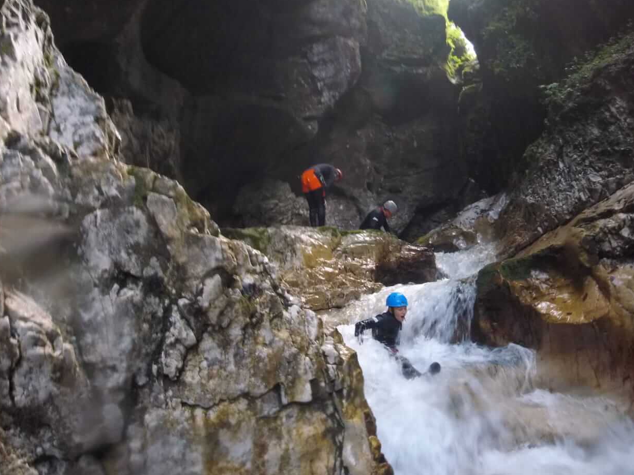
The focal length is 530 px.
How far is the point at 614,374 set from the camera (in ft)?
19.8

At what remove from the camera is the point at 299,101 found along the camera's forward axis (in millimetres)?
15529

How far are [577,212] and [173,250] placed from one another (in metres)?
10.3

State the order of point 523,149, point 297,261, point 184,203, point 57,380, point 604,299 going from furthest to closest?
point 523,149 → point 297,261 → point 604,299 → point 184,203 → point 57,380

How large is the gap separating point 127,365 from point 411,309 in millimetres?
5948

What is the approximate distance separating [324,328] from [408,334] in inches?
170

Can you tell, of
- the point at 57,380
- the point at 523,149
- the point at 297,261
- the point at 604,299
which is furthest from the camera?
the point at 523,149

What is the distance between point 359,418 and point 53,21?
9.48m

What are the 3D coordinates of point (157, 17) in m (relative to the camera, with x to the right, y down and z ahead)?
(-3.81, -5.25, 12.45)

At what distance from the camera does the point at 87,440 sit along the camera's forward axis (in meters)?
2.82

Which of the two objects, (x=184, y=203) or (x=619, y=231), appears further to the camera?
(x=619, y=231)

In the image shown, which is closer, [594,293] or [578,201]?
[594,293]

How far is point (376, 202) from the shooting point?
18.2 m

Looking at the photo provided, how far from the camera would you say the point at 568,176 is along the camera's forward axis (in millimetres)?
11899

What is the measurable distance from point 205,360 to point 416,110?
1783 cm

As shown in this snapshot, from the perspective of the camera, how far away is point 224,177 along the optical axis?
16.0m

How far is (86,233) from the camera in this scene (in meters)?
3.11

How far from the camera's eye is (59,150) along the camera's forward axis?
320 centimetres

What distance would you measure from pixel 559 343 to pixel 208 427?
15.9 feet

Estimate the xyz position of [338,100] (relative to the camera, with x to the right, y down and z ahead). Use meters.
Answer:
(0.70, -4.49, 17.14)

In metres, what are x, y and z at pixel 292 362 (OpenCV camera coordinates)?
(-0.16, 0.83, 3.56)

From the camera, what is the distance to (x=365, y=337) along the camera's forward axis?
713 centimetres

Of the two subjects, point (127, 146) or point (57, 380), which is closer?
point (57, 380)
